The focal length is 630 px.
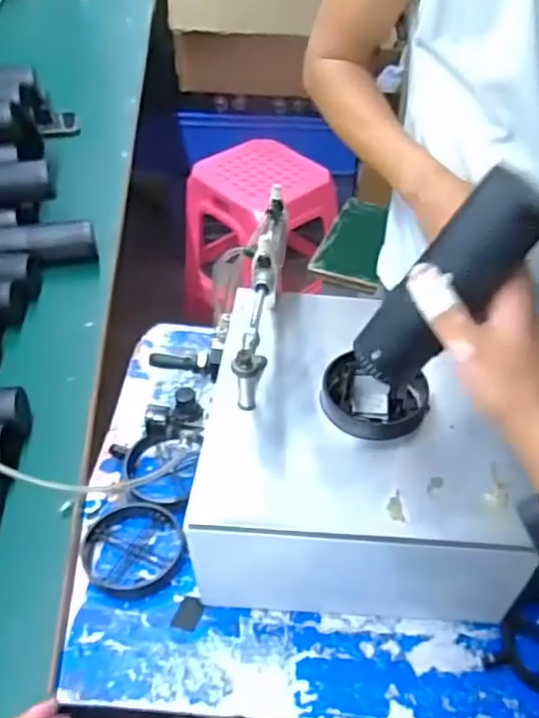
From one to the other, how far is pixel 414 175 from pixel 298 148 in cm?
136.8

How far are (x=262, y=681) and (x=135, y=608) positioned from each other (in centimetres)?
14.6

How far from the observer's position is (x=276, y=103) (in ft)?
6.486

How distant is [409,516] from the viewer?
1.637ft

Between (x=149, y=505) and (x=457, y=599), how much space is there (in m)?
0.345

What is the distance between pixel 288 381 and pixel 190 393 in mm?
94

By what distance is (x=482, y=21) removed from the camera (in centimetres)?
63.2

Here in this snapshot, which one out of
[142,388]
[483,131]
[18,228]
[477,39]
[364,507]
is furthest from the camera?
[18,228]

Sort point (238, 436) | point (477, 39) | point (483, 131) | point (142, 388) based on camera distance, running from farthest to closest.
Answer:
point (142, 388), point (483, 131), point (477, 39), point (238, 436)

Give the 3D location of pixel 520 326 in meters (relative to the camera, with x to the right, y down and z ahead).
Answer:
(0.162, -0.021, 0.395)

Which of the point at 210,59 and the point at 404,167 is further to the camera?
the point at 210,59

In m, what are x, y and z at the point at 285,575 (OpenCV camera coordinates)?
(0.016, 0.218, 0.611)

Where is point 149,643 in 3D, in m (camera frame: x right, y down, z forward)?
(-0.114, 0.272, 0.583)

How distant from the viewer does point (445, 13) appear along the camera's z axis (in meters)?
0.646

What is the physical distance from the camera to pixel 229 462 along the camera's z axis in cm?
54.9

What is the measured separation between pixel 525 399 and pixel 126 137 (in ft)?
3.517

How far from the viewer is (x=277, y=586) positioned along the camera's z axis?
0.610 metres

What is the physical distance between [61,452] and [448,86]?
2.000ft

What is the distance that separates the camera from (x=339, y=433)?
1.856 feet

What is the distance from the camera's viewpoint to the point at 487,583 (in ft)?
1.932

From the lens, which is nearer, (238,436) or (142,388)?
(238,436)

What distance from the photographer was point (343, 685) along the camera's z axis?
0.549 metres

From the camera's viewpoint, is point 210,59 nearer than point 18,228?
No
